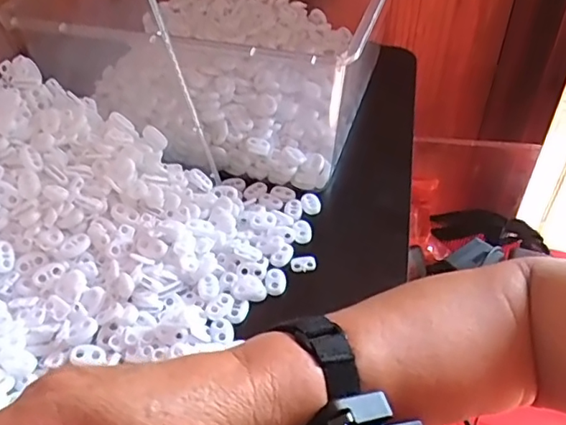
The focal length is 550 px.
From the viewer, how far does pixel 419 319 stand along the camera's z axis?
31.0cm

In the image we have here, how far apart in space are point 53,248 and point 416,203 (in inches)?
21.62

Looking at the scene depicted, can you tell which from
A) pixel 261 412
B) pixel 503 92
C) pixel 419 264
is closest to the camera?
pixel 261 412

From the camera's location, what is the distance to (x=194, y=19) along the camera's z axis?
60.0cm

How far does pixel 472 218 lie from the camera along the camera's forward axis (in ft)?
2.670

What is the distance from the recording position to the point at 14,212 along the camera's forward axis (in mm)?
387

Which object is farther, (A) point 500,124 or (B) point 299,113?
(A) point 500,124

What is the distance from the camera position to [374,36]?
0.756m

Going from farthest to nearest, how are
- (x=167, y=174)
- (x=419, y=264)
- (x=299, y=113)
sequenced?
(x=419, y=264)
(x=299, y=113)
(x=167, y=174)

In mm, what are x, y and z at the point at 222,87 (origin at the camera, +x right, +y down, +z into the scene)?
(-58, -119, 521)

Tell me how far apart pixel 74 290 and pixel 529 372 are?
0.297m

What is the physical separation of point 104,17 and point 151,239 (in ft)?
1.108

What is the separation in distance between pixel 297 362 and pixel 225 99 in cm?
30.8

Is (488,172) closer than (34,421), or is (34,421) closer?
(34,421)

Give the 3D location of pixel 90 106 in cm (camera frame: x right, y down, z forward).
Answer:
(-15.6, -8.6, 44.4)

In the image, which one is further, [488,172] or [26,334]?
[488,172]

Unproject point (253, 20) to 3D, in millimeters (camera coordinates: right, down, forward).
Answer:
(-31, -206, 587)

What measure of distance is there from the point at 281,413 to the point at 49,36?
366 mm

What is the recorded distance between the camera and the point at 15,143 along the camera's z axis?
411 mm

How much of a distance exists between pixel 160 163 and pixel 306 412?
0.245m

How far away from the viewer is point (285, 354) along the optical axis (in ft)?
0.889

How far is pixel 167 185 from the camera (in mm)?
432

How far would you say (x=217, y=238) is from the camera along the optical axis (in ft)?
1.378
